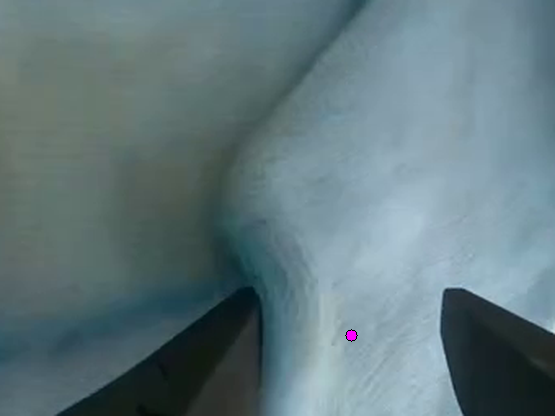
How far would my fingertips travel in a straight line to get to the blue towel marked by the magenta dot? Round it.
1 inch
